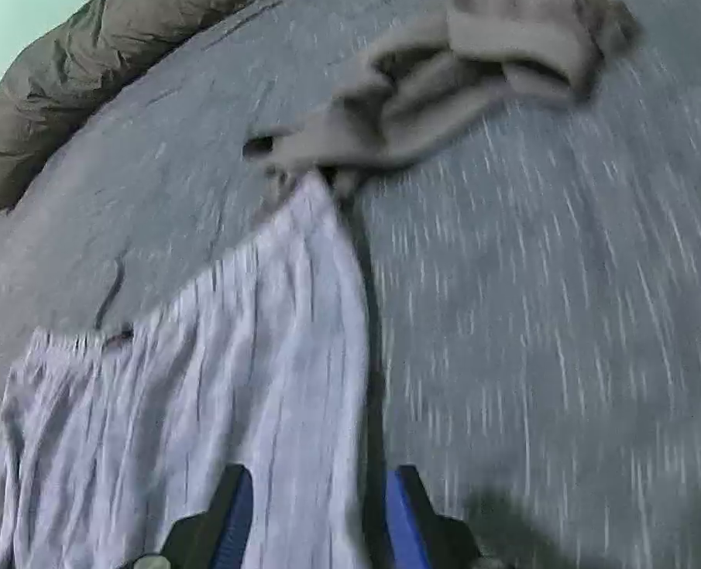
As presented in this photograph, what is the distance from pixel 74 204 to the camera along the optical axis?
21.20 inches

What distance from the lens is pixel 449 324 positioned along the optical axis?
153mm

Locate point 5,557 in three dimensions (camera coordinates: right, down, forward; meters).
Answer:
(-0.221, 0.166, 0.207)

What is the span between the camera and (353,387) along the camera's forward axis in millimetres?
156

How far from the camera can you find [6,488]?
0.794ft

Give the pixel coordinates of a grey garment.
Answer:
[475,66]

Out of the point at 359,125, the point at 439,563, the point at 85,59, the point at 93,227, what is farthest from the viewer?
the point at 85,59

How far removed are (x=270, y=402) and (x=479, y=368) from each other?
3.16 inches

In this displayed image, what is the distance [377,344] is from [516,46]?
0.148 m

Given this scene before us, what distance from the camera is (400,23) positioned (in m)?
0.322

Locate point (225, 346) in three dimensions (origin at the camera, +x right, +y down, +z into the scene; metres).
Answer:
(-0.055, 0.027, 0.204)

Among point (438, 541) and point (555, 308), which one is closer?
point (438, 541)

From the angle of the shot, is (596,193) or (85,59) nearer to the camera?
(596,193)

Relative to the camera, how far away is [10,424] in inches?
11.24

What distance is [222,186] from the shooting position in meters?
0.308

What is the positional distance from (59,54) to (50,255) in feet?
1.766

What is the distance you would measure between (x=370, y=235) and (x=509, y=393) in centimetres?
9.5

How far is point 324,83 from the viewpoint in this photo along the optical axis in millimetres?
321
